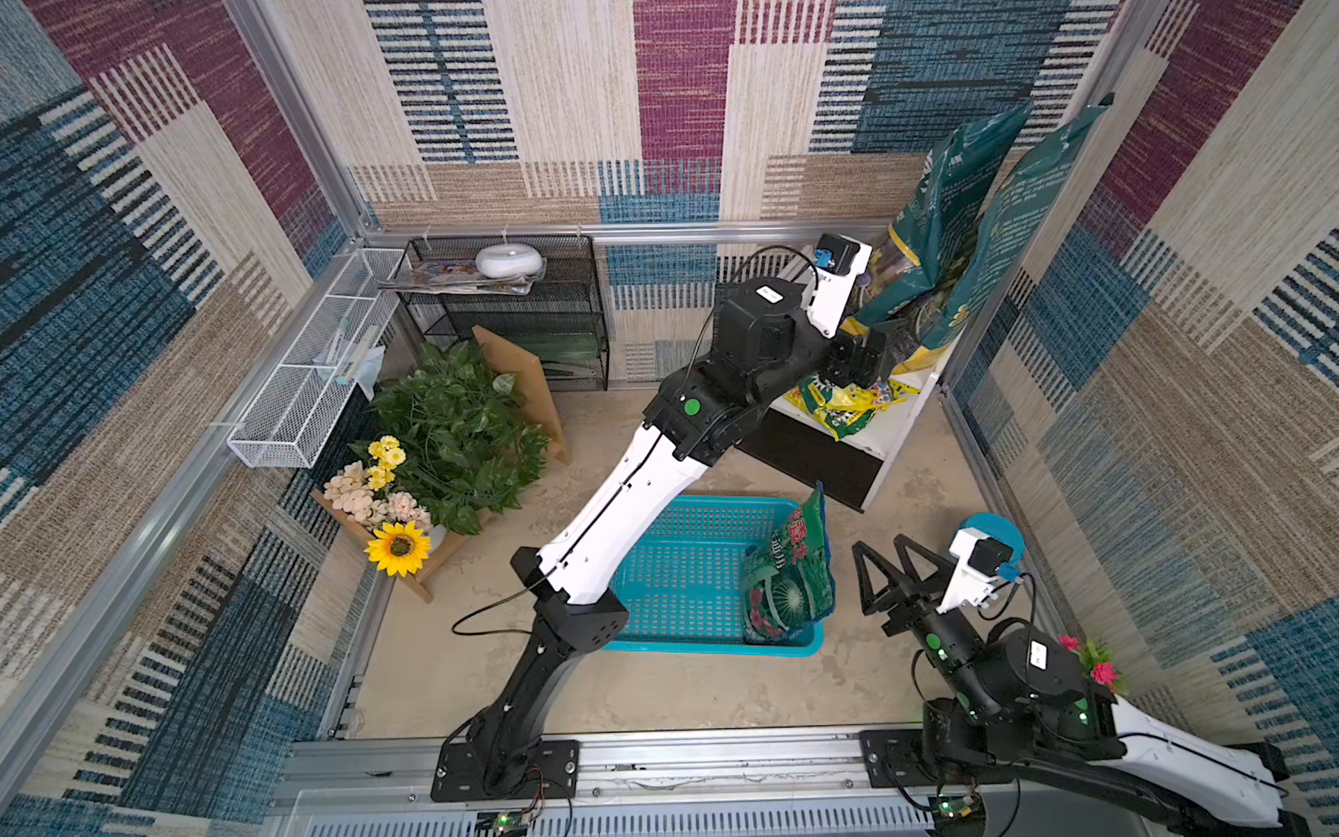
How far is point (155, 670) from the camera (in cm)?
57.6
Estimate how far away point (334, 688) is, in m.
0.87
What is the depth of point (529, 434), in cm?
91.1
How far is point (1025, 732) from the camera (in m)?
0.52
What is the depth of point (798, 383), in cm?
52.8
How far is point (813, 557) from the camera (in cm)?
72.4
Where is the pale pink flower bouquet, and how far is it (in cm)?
(350, 490), 76.0 cm
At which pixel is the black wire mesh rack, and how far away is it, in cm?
(559, 320), 112.8 cm
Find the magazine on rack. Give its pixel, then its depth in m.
(458, 275), 0.912 m
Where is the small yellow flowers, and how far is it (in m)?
(388, 452), 0.712 m
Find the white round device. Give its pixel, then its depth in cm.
(505, 259), 88.2 cm
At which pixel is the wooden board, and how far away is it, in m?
(526, 368), 0.876 m
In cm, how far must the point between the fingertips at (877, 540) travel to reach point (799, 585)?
14.9
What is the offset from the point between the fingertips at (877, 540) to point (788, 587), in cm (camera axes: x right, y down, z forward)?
-8.4, 9.1, 11.7
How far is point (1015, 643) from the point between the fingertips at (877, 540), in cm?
18.9
